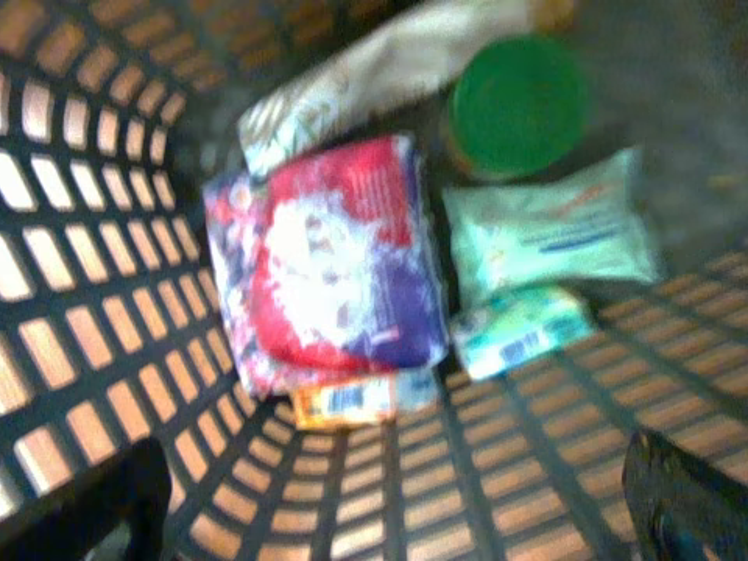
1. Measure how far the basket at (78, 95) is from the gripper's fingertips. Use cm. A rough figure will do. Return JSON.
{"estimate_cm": 24}
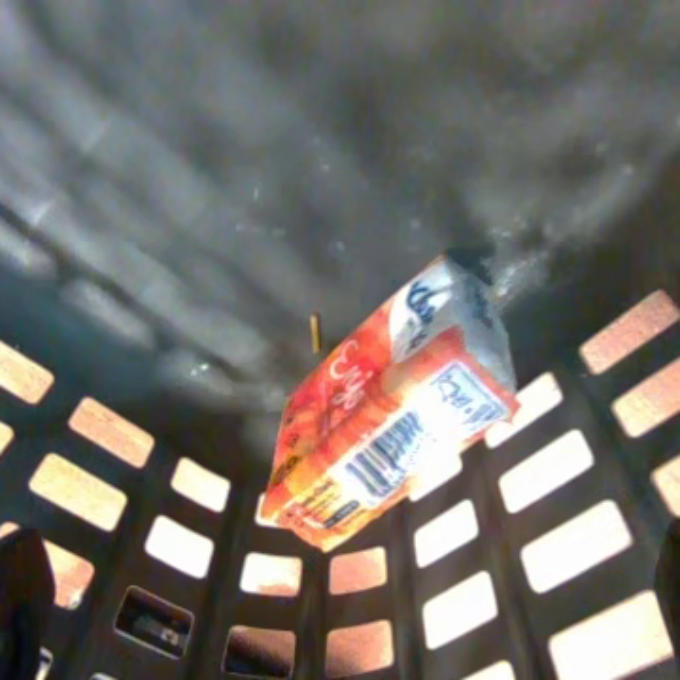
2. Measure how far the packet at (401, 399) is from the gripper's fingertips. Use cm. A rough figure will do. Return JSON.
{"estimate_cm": 6}
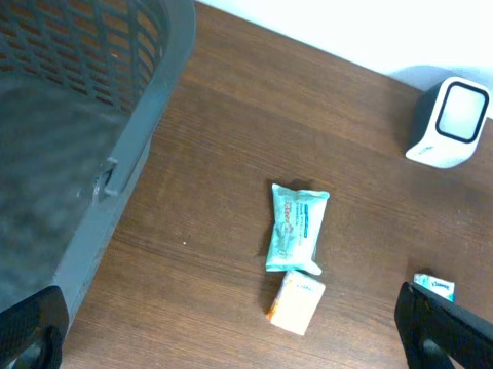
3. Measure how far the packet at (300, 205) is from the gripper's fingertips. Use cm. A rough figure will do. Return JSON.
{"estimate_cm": 41}
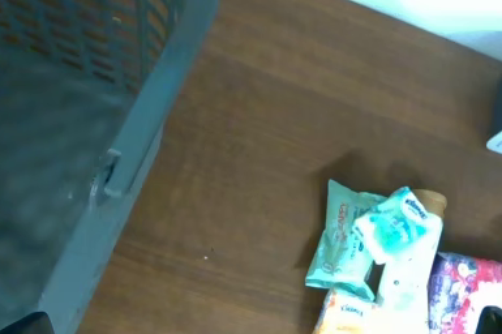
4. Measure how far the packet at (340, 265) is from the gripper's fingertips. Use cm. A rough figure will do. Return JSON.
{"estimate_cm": 38}
